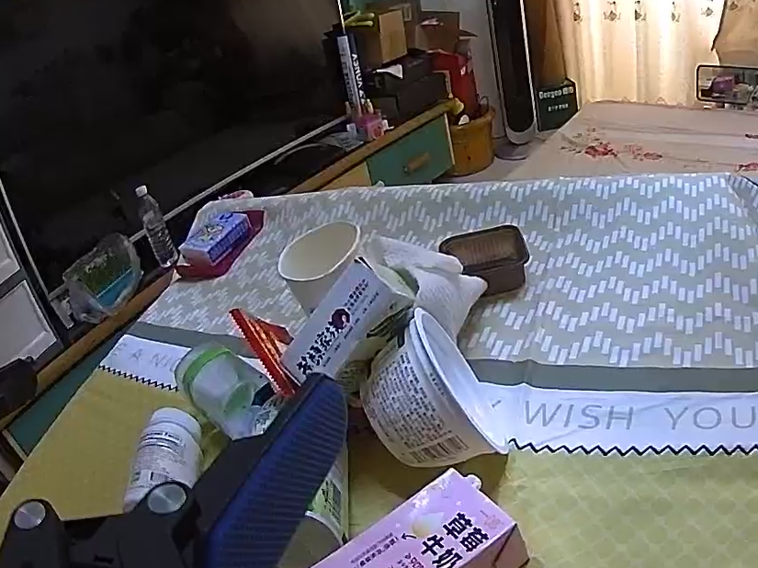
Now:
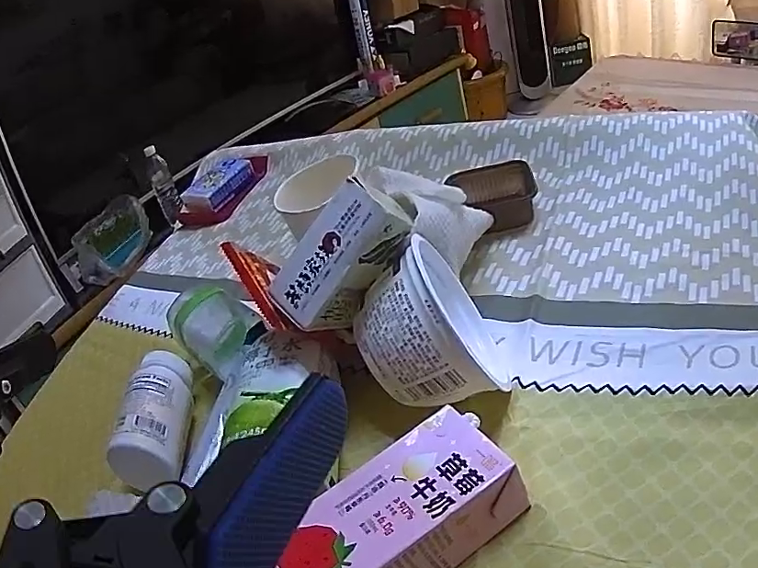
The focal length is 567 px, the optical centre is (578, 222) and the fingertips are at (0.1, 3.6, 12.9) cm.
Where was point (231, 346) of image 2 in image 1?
[239, 403]
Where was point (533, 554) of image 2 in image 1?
out of view
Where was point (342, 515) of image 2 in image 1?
out of view
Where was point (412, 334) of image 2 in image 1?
[418, 404]
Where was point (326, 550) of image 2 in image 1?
out of view
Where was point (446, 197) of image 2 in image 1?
[444, 267]
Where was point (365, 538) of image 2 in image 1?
out of view
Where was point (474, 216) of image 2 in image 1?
[470, 283]
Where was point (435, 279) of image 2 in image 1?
[437, 350]
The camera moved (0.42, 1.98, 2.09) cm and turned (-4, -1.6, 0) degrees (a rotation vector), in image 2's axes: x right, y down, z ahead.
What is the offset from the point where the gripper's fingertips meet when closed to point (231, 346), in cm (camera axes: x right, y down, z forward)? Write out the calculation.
Same point in image 1: (239, 403)
Lens distortion: too large to triangulate
Depth ≈ 29.0 cm
Right of the camera ≈ -21.0 cm
Down from the camera ≈ 7.5 cm
Offset = (right, down, depth) - fingertips = (-21.0, 7.5, 29.0) - (0.1, 3.6, 12.9) = (-21.1, 3.9, 16.1) cm
Is that point where the fingertips would close? no
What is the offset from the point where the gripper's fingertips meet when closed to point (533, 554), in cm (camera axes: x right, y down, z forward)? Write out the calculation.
Same point in image 1: out of view, so can't triangulate
Depth ≈ 21.5 cm
Right of the camera ≈ -2.0 cm
Down from the camera ≈ 14.4 cm
Offset = (right, down, depth) - fingertips = (-2.0, 14.4, 21.5) - (0.1, 3.6, 12.9) = (-2.1, 10.8, 8.6) cm
Is that point where the fingertips would close? no
